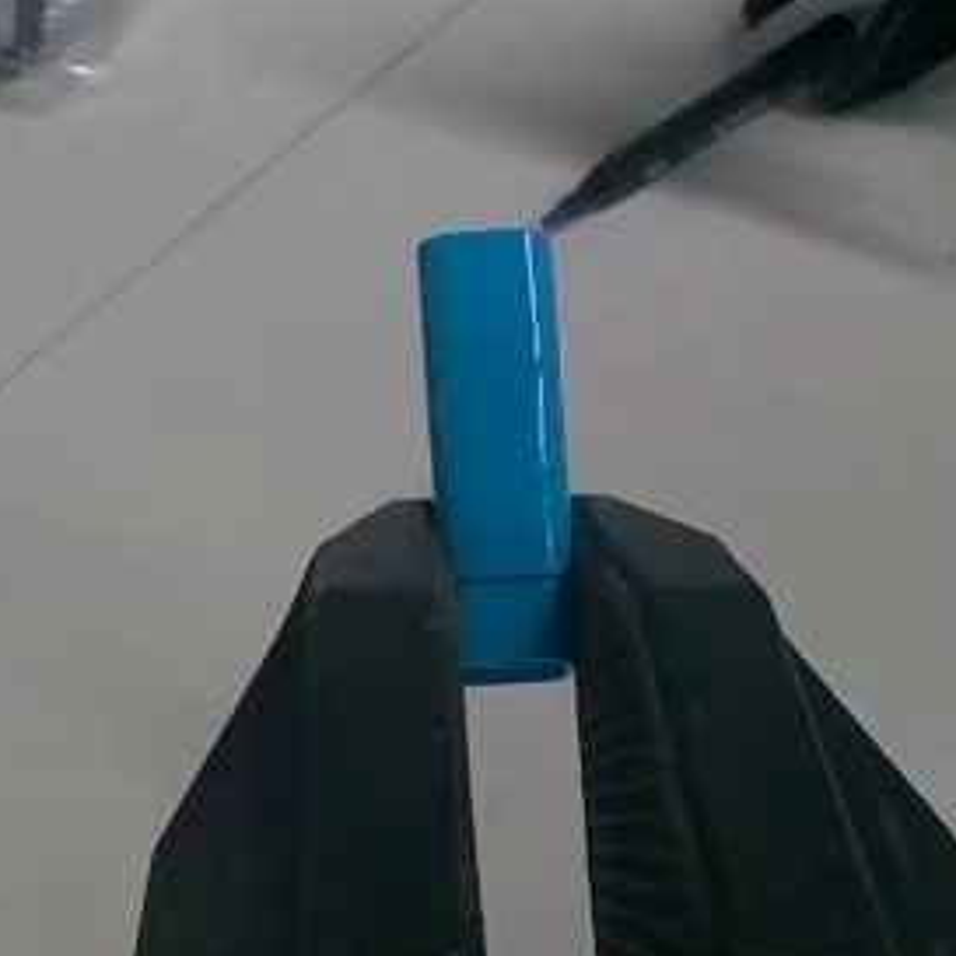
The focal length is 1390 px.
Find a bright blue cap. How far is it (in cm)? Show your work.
Position in the image: (488, 278)
Edge pixels: (483, 231), (514, 681)
Size in pixels = sqrt((514 - 483)^2 + (681 - 231)^2) = 451 px
Physical size ≈ 3.4 cm
Depth = focal length * physical size / size in pixels = 1390 * 3.4 / 451 = 10.5 cm
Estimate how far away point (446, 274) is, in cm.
10.6
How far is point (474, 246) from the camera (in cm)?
10.6
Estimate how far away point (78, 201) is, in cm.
37.2
